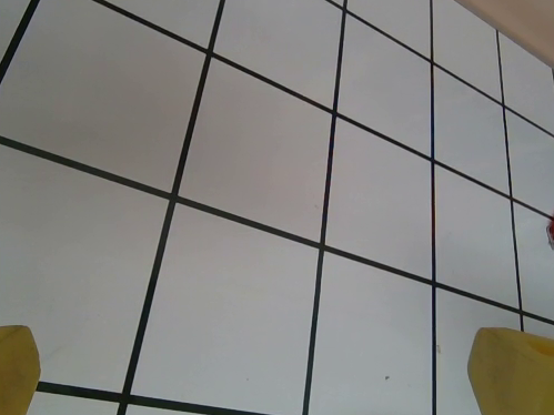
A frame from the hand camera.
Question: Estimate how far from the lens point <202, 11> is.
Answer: 27.7cm.

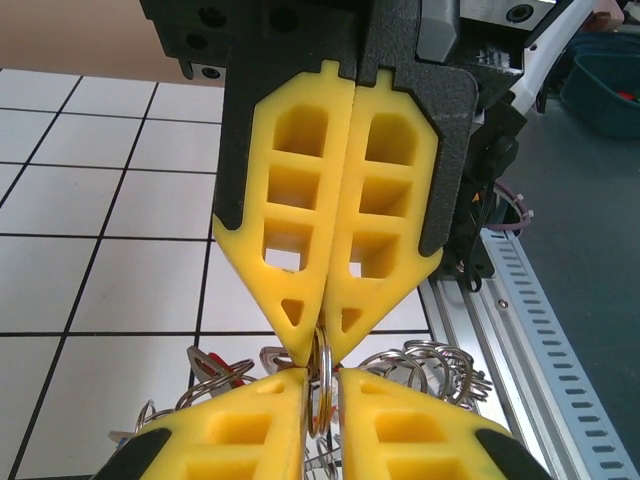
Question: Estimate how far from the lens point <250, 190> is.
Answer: 8.2cm.

